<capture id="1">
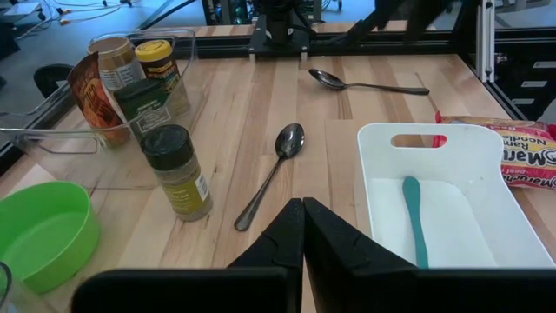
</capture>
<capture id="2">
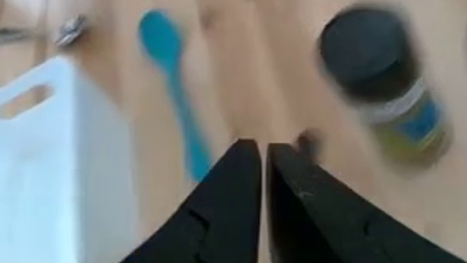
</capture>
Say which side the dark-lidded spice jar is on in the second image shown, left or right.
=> right
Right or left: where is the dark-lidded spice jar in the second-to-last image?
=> left
